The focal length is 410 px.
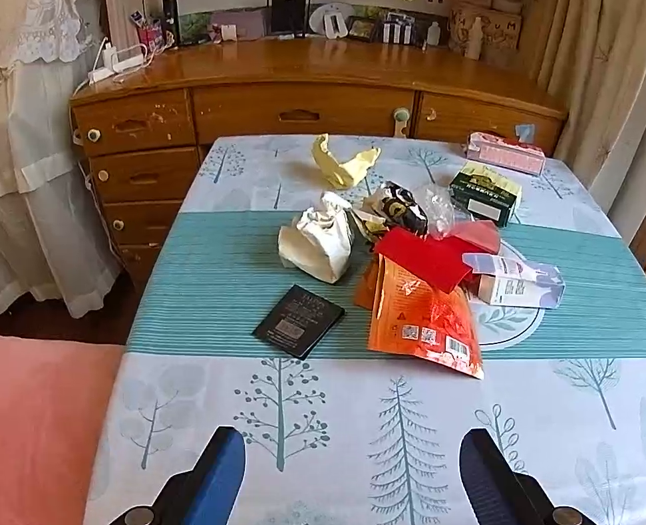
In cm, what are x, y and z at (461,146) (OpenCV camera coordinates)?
(24.8, -22.2, 70.9)

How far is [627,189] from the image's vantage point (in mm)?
737

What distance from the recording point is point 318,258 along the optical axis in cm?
42.3

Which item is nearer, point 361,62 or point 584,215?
point 584,215

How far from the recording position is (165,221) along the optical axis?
110.4 centimetres

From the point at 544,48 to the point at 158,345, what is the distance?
1115 millimetres

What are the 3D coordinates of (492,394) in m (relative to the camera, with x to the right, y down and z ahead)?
(0.154, 0.116, 0.334)

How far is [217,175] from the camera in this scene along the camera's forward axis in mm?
617

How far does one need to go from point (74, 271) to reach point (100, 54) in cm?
65.3

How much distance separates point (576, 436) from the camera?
11.69 inches

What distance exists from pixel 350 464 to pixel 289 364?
4.33 inches

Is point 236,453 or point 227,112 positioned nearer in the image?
point 236,453

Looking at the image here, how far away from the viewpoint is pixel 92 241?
1.17 meters

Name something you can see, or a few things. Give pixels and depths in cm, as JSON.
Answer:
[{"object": "orange packet", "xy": [423, 322], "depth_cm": 34.9}, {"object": "wooden dresser", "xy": [301, 106], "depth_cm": 85.9}, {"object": "tree-print tablecloth", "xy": [400, 445], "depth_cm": 30.2}]

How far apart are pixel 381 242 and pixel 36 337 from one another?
4.365ft

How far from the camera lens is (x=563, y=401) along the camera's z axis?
32.5cm

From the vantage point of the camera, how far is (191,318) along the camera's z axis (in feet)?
1.33

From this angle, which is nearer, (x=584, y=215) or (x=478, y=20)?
(x=584, y=215)
